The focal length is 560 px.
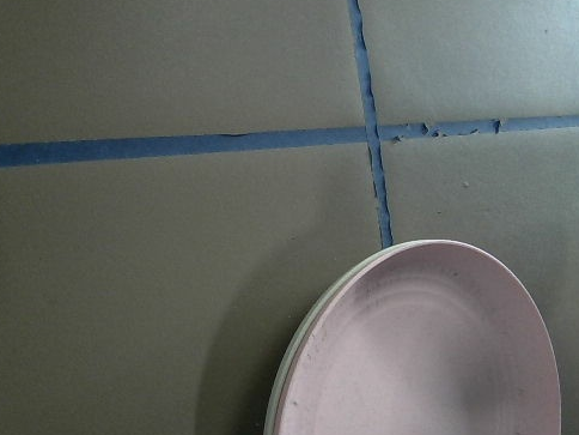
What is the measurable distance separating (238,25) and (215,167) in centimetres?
8.1

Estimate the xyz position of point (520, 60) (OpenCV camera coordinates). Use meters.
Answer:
(0.184, -0.125, 0.439)

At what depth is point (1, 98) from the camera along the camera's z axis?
0.251 m

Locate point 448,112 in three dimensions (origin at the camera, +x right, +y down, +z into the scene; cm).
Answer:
(11.3, -7.5, 39.3)

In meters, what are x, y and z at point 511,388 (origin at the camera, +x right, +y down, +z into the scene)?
(0.153, 0.118, 0.377)

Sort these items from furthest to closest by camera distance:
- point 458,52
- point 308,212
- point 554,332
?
point 554,332 → point 458,52 → point 308,212

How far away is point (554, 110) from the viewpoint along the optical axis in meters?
0.458

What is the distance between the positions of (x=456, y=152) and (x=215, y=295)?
0.678ft

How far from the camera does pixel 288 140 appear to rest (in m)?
0.325

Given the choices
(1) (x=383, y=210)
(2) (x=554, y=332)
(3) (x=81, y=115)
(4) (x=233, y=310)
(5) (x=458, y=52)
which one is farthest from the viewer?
(2) (x=554, y=332)

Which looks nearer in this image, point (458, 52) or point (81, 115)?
point (81, 115)

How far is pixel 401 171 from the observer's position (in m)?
0.367

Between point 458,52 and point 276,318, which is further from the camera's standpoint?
point 458,52

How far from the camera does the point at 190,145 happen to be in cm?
29.4

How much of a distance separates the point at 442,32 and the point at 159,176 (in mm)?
234

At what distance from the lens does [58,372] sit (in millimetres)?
255

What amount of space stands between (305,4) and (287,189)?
0.373ft

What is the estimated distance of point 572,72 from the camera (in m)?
0.474

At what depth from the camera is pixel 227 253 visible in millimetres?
301

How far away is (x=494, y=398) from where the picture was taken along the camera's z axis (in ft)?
1.223

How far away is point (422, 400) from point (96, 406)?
195mm

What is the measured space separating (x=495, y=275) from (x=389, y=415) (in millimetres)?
111

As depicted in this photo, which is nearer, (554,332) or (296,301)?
(296,301)
